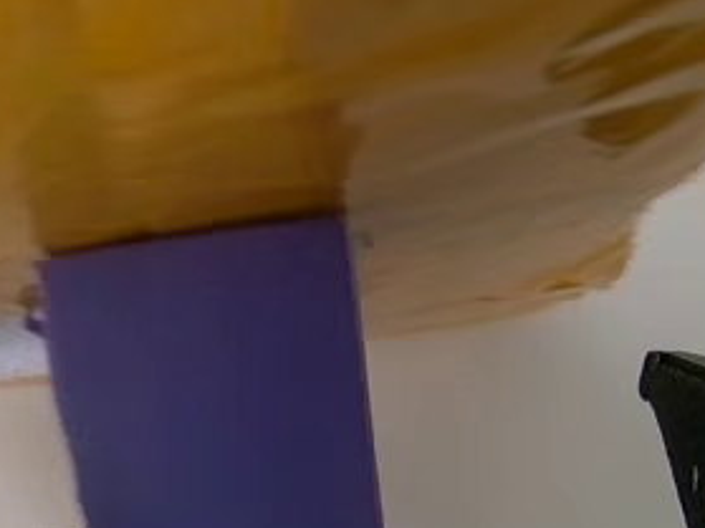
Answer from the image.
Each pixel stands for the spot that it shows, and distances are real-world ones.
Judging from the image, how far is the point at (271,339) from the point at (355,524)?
0.6in
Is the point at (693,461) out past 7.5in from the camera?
no
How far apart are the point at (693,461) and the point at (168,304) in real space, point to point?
2.1in
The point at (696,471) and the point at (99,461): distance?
2.2in
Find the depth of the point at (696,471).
3.9in
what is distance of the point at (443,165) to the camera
2.9in
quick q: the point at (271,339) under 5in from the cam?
yes
